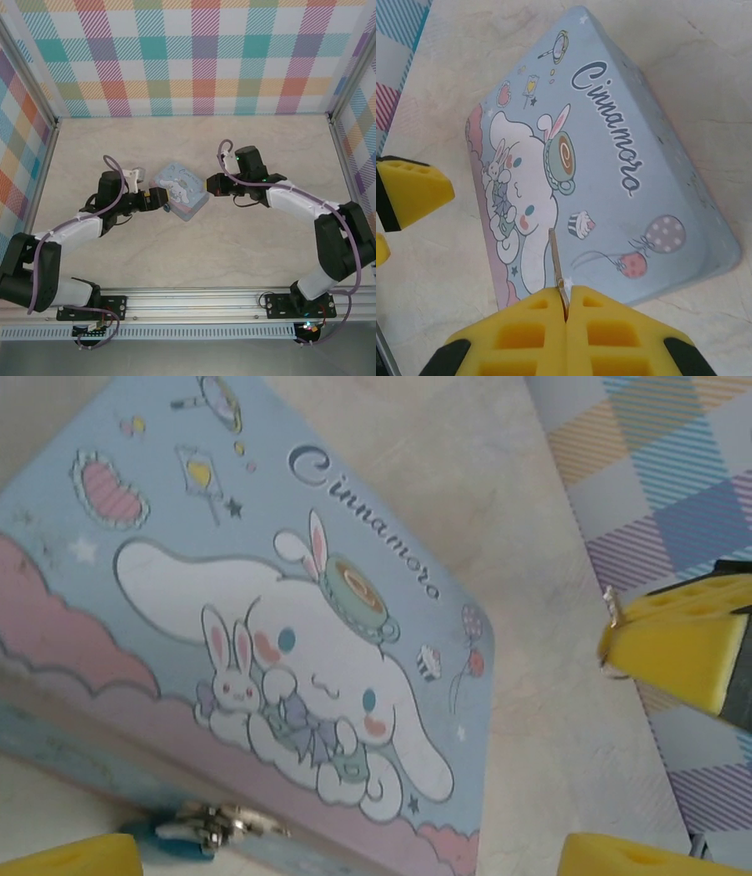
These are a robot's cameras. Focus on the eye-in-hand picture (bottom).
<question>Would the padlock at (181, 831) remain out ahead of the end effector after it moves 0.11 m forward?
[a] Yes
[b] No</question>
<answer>[b]</answer>
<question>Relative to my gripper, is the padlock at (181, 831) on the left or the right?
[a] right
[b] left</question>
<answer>[b]</answer>
